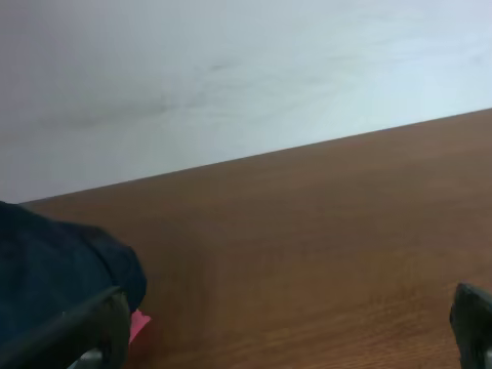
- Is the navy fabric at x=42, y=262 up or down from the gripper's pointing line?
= down
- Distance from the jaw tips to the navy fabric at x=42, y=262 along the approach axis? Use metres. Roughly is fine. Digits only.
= 0.11
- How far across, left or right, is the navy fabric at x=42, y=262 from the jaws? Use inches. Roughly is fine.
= left: 7
